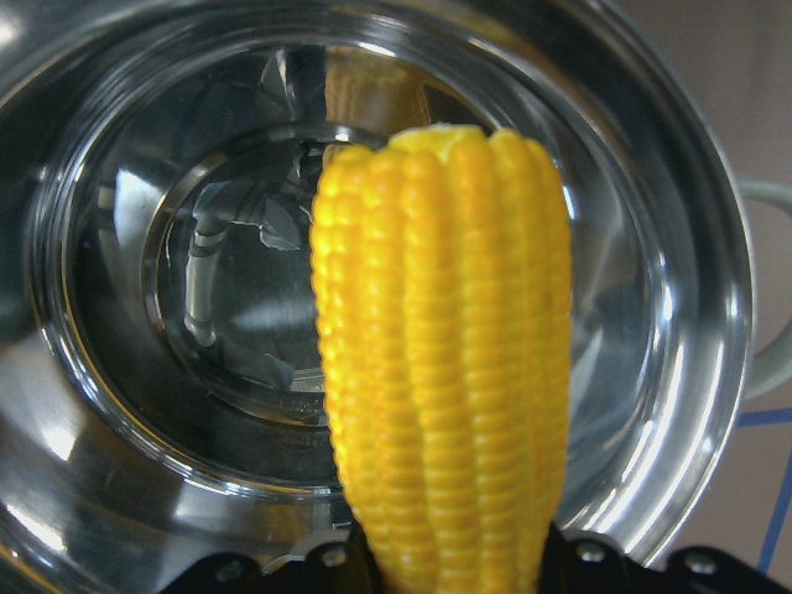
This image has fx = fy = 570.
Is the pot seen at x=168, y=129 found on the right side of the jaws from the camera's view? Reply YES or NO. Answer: NO.
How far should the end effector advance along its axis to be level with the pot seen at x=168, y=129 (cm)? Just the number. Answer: 3.5
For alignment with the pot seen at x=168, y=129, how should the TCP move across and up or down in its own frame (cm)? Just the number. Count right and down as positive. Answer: [-8.7, -10.9]
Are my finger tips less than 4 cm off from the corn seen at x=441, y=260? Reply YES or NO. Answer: NO.
